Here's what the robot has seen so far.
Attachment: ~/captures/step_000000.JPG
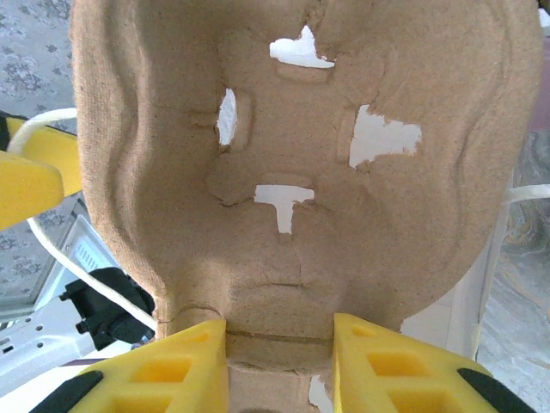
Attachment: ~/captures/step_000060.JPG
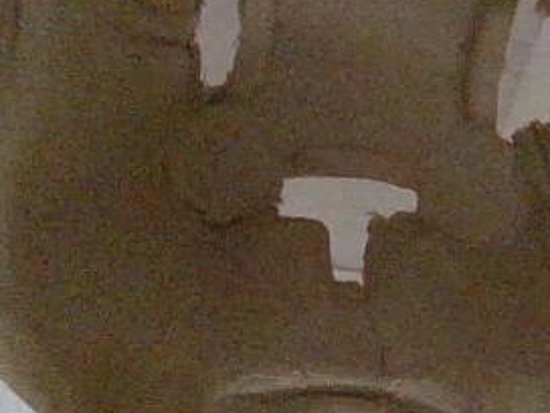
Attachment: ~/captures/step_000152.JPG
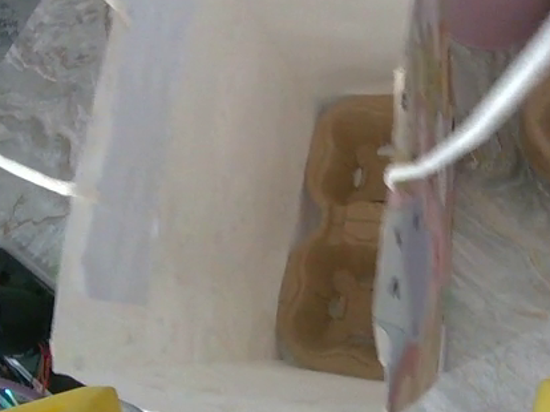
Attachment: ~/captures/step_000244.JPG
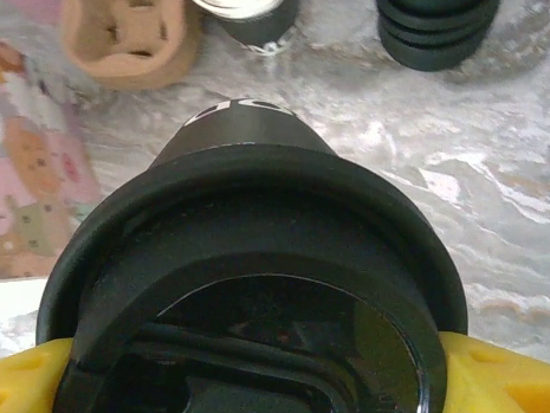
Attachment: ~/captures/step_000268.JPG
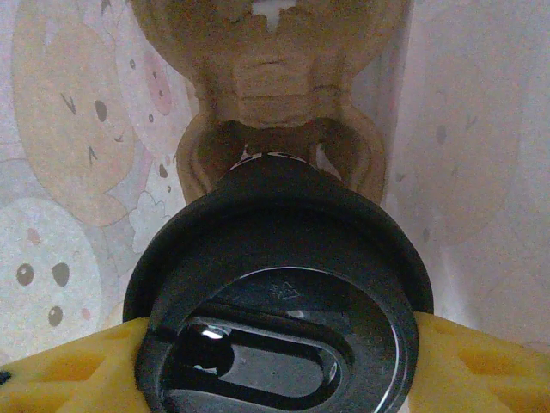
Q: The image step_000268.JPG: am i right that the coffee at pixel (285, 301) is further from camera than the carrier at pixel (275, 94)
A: No
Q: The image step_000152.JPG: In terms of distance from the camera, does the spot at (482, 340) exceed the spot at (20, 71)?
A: No
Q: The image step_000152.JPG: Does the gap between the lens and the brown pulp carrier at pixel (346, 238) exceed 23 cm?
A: Yes
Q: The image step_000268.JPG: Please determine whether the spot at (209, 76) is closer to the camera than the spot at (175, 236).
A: No
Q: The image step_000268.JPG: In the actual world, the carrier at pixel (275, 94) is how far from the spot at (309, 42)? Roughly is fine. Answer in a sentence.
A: The actual distance between the carrier at pixel (275, 94) and the spot at (309, 42) is close to 2 cm.
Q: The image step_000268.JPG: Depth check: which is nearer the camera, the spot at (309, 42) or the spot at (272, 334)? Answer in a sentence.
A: In the depth comparison of the spot at (309, 42) and the spot at (272, 334), the closer one is the spot at (272, 334).
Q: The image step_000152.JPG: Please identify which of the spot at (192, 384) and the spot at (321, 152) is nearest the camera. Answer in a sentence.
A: Out of the spot at (192, 384) and the spot at (321, 152), closest to the camera is the spot at (192, 384).
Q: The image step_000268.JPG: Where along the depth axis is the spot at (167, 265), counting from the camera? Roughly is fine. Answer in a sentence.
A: The spot at (167, 265) sits 8 cm from the camera.
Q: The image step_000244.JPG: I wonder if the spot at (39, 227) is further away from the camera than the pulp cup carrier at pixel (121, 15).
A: No
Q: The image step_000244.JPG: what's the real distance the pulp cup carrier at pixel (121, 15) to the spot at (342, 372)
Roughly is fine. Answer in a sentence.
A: distance from the pulp cup carrier at pixel (121, 15) to the spot at (342, 372) is roughly 40 cm
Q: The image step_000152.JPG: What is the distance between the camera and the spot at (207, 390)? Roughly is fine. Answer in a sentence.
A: The depth at the spot at (207, 390) is 19 cm.
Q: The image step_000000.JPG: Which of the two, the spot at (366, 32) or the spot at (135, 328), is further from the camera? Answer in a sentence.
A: For the spot at (366, 32) versus the spot at (135, 328), the deeper object is the spot at (135, 328).
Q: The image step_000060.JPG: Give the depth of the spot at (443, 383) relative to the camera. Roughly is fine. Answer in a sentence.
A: In camera coordinates, the spot at (443, 383) has a depth of 9 cm.
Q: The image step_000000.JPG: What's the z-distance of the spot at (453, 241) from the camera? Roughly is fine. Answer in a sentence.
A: By my estimate, the spot at (453, 241) is 9 cm from the camera.
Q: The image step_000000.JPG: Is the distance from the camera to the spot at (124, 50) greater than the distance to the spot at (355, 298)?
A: No
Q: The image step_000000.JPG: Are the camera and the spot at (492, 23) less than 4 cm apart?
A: No
